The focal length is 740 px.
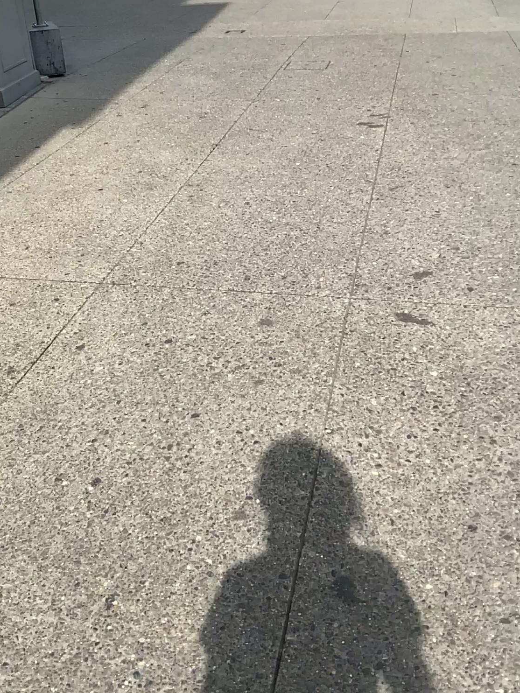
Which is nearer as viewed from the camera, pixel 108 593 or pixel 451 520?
pixel 108 593

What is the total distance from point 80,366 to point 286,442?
0.89 metres

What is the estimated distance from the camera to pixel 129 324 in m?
3.02

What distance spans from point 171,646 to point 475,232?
2.58 metres

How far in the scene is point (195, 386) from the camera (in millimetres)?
2629

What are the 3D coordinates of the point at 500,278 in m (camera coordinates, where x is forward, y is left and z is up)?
(3.22, -1.03, 0.29)

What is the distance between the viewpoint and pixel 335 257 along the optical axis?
3.48 metres

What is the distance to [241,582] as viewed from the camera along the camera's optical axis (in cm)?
190

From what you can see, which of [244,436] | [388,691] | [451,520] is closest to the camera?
[388,691]

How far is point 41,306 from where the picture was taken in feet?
10.5

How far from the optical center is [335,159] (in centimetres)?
466

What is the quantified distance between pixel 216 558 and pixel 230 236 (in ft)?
6.89

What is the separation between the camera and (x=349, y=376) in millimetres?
2643

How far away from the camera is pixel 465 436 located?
7.68 feet

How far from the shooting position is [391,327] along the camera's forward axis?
2.91 meters

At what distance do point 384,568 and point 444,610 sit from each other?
0.17m

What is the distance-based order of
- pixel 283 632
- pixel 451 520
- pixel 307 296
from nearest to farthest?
pixel 283 632
pixel 451 520
pixel 307 296

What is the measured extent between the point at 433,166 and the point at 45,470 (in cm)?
313

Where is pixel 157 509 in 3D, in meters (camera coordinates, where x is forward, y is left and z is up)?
(2.13, 0.29, -0.46)

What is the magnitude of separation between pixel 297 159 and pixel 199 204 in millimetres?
906

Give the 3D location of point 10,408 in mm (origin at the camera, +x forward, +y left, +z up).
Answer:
(2561, 863, -212)

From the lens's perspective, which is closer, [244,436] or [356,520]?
[356,520]
